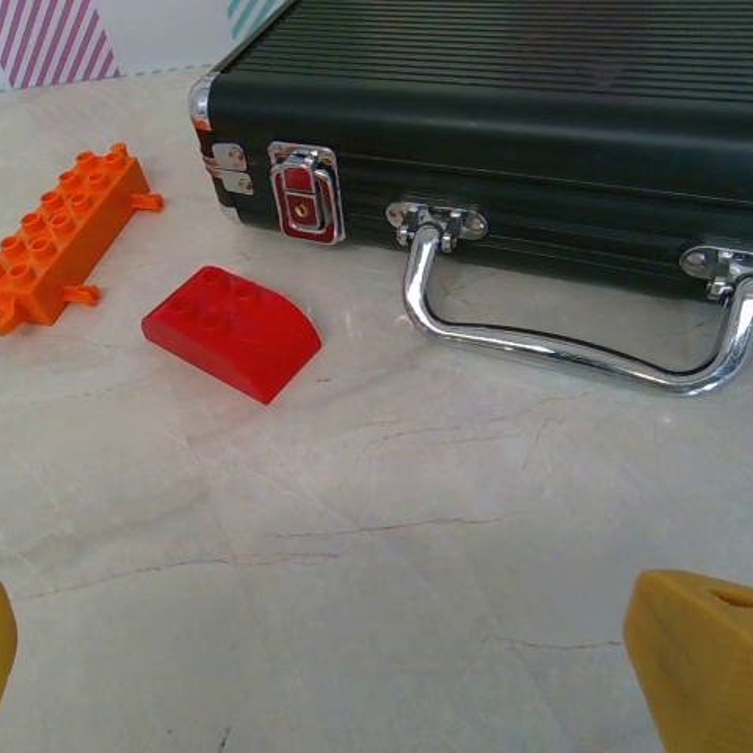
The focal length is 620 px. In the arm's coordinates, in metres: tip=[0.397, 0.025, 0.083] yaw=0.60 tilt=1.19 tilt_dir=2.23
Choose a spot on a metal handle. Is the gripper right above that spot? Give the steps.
Metal handle: pixel (749, 305)
Spot straight below the gripper: (359, 723)
Offset right in the picture ≈ 0.119 m
Offset up in the picture ≈ 0.096 m
Picture right, in the arm's axes = (cos(yaw), sin(yaw)) = (cos(0.60), sin(0.60)) = (0.825, 0.565)
Picture up, in the arm's axes = (-sin(yaw), cos(yaw)) = (-0.565, 0.825)
Move = offset right · picture right + offset up · picture up = 0.119 · (0.825, 0.565) + 0.096 · (-0.565, 0.825) = (0.044, 0.146) m
New position = tip + move = (0.397, 0.025) + (0.044, 0.146) = (0.441, 0.171) m
Length of the move = √(0.044² + 0.146²) = 0.152 m
Lined up (within 0.02 m)? 0.152 ≥ 0.02, so no
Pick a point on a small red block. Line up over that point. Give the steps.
Small red block: pixel (232, 328)
Spot straight below the gripper: (359, 723)
Offset right in the picture ≈ -0.035 m
Offset up in the picture ≈ 0.119 m
Picture right, in the arm's axes = (cos(yaw), sin(yaw)) = (cos(0.60), sin(0.60)) = (0.825, 0.565)
Picture up, in the arm's axes = (-sin(yaw), cos(yaw)) = (-0.565, 0.825)
Move = offset right · picture right + offset up · picture up = -0.035 · (0.825, 0.565) + 0.119 · (-0.565, 0.825) = (-0.096, 0.078) m
New position = tip + move = (0.397, 0.025) + (-0.096, 0.078) = (0.301, 0.103) m
Length of the move = √((-0.096)² + 0.078²) = 0.124 m
Lined up to begin with (within 0.02 m)? 0.124 ≥ 0.02, so no
